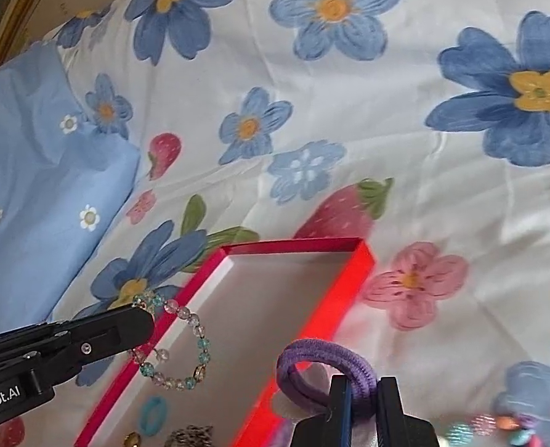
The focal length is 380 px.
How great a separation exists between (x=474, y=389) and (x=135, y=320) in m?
0.19

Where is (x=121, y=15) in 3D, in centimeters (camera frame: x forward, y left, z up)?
(64.7, 33.3, 42.9)

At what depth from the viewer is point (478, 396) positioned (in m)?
0.17

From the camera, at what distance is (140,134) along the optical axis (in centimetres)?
78.7

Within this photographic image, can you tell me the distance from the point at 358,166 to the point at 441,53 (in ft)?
0.64

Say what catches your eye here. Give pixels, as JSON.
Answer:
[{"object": "purple hair tie", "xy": [318, 369]}]

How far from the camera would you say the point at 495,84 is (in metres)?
0.39

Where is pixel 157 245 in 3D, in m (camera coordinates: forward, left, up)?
(0.577, 0.185, -0.028)

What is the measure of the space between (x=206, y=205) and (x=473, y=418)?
47.9 centimetres

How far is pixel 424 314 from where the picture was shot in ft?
0.78

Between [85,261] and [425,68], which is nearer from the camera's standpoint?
[425,68]

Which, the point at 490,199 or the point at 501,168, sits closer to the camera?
the point at 490,199

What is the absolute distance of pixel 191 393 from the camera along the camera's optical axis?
304 millimetres

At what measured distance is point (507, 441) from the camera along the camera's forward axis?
0.461 ft

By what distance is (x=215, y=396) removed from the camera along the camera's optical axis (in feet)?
0.93

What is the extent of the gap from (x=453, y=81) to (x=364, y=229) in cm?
25.3

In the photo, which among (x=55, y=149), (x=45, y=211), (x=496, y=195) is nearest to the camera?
(x=496, y=195)

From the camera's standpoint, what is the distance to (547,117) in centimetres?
32.4
